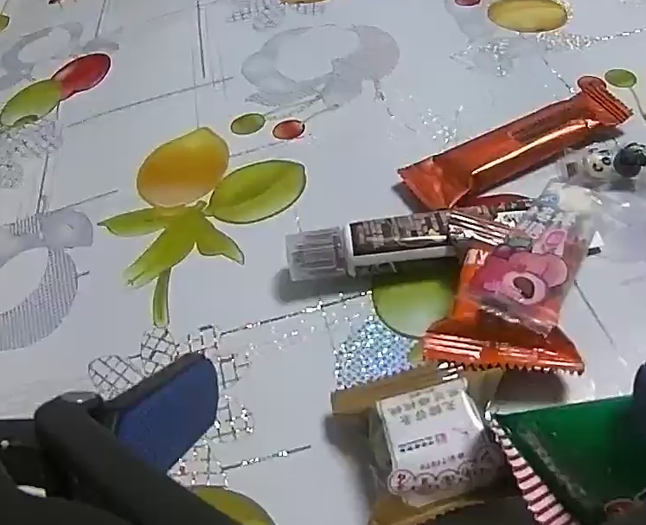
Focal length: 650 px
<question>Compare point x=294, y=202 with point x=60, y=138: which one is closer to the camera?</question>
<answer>point x=294, y=202</answer>
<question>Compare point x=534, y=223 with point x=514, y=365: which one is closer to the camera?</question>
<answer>point x=514, y=365</answer>
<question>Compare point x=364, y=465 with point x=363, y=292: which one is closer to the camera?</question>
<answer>point x=364, y=465</answer>
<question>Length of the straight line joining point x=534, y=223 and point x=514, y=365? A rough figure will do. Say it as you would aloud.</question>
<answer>six centimetres</answer>
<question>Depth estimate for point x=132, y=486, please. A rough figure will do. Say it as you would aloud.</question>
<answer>eight centimetres</answer>
